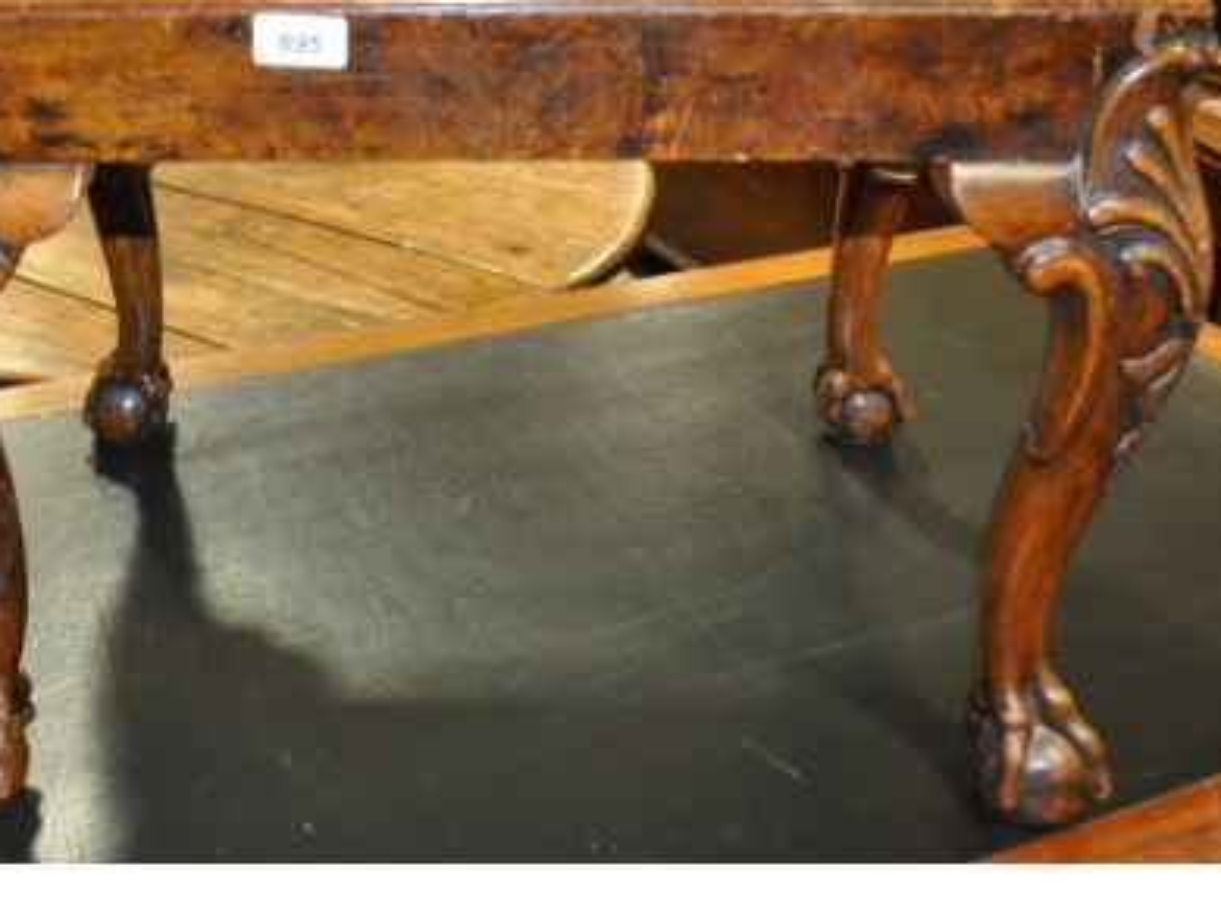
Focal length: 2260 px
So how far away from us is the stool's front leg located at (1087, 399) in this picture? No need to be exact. Close to 981 mm.
